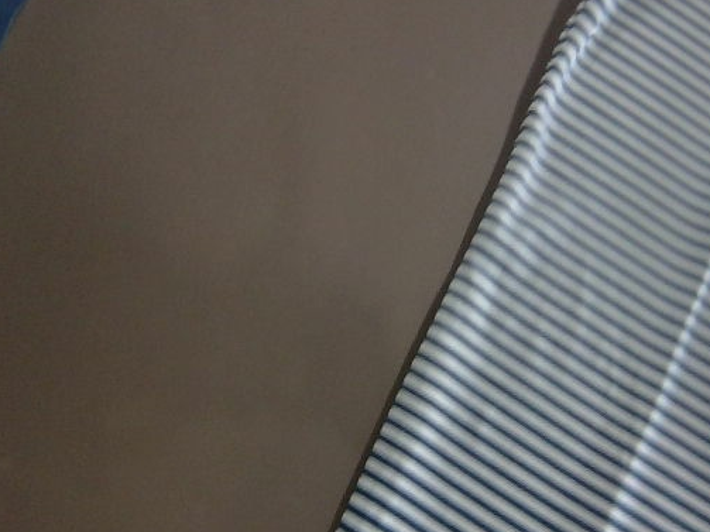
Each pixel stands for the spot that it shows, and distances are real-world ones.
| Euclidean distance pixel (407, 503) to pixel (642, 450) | 86 millimetres |
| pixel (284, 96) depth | 229 millimetres |
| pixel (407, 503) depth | 217 millimetres |
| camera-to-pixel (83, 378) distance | 205 millimetres |
